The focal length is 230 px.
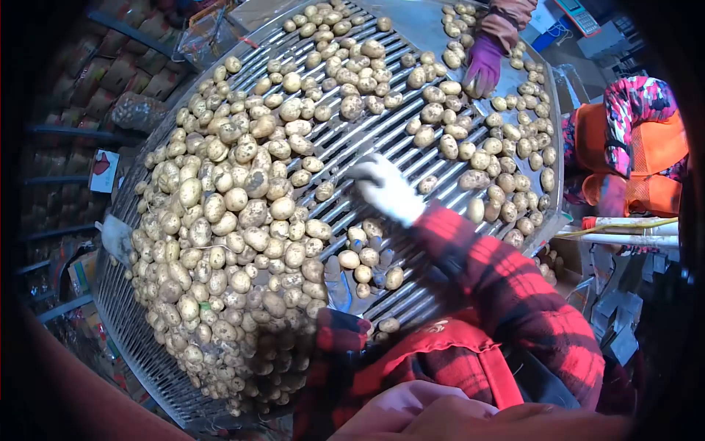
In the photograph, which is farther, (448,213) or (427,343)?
(448,213)

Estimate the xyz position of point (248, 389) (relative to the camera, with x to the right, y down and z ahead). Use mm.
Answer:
(-286, 443, 445)

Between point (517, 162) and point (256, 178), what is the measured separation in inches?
25.25

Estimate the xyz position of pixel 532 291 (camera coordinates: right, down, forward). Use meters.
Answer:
(0.229, 0.082, 0.211)

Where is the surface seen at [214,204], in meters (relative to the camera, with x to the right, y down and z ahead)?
(-0.252, -0.041, 0.351)

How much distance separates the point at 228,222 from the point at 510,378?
49.2cm

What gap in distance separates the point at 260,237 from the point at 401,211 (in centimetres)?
26.5

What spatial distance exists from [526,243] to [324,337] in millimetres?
528

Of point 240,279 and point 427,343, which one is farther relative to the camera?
point 240,279

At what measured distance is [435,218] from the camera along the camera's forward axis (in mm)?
360

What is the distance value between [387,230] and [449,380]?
1.206 ft

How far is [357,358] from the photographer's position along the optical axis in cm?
38.1

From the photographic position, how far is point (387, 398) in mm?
135

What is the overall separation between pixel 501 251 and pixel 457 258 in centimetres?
7.9

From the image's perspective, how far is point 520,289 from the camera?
0.734ft

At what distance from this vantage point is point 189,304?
326mm

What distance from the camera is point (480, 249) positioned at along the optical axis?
0.325 metres

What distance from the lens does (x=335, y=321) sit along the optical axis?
39.5cm

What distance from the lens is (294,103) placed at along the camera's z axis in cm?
43.0

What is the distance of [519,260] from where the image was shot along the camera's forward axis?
0.945ft
